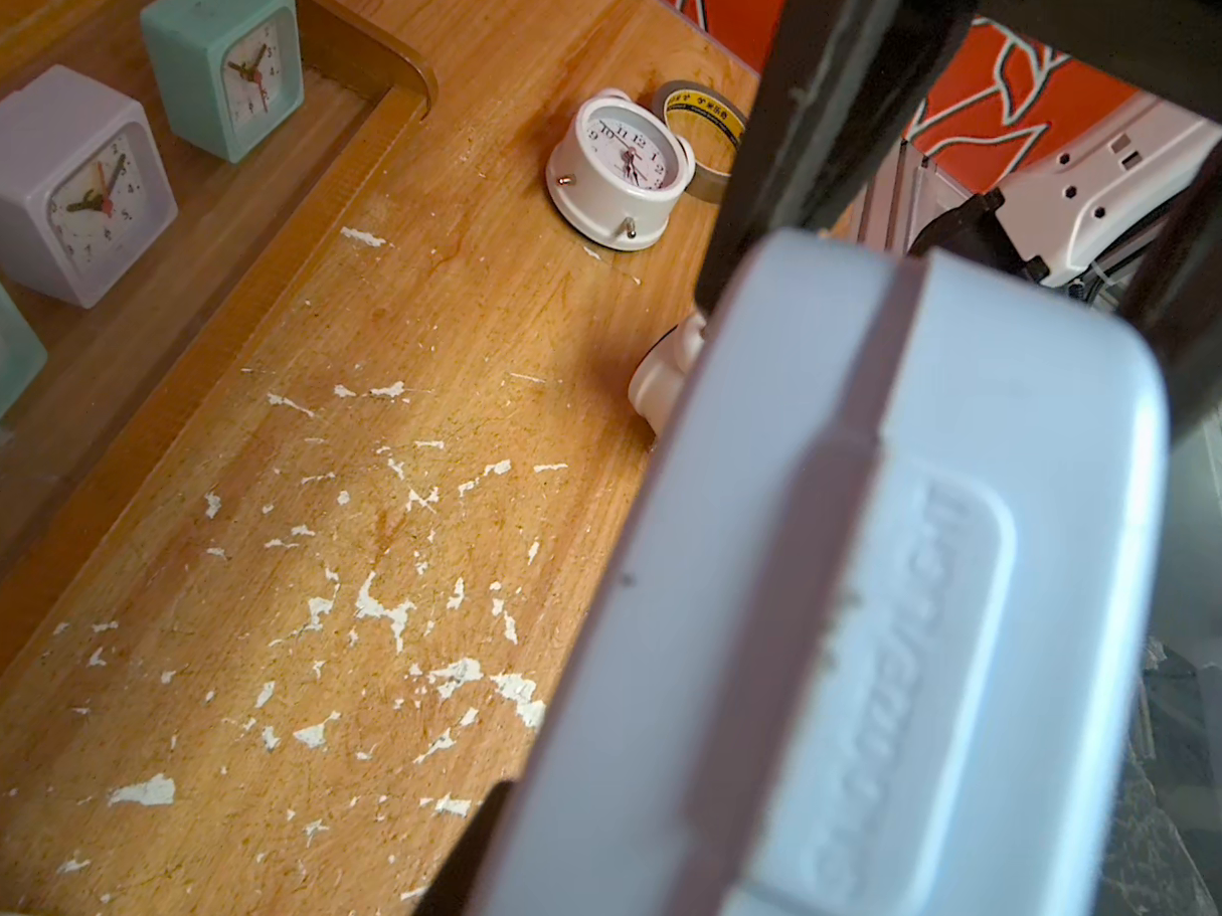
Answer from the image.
**Question:** Edge to edge, how wide is the white round clock at (618, 164)?
[a] 2.1in
[b] 3.1in
**Answer:** [b]

**Question:** depth from camera for the tape roll at (685, 97)
[a] 41.8in
[b] 21.2in
[c] 82.4in
[d] 10.8in
**Answer:** [b]

**Question:** between the white round clock at (618, 164) and the blue clock at (222, 26) which is further from camera
[a] the blue clock
[b] the white round clock
**Answer:** [b]

**Question:** distance the blue clock at (222, 26) and the tape roll at (685, 97)
[a] 13.3in
[b] 7.5in
**Answer:** [a]

